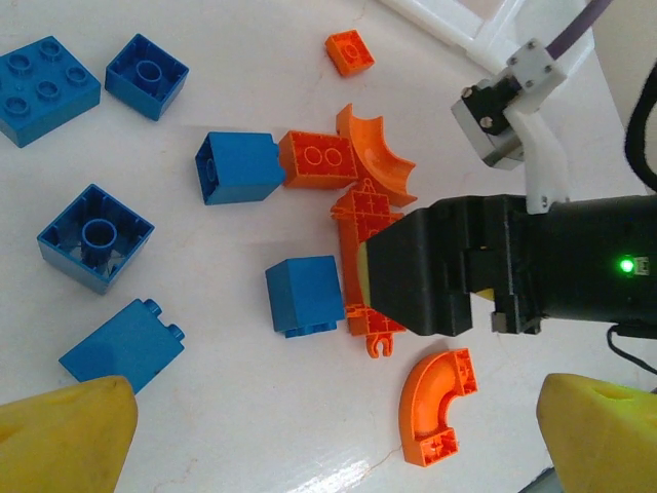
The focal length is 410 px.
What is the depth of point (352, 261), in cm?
26.8
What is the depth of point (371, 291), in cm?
21.1
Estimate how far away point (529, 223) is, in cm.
17.8
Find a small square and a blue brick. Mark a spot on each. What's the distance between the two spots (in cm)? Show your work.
Small square: pixel (145, 76), depth: about 22.7 cm
Blue brick: pixel (46, 87), depth: about 19.3 cm
Difference in the image plane: about 3.8 cm
Depth difference = 22.7 - 19.3 = 3.4 cm
Distance = sqrt(difference in the image plane^2 + depth difference^2) = sqrt(3.8^2 + 3.4^2) = 5.1 cm
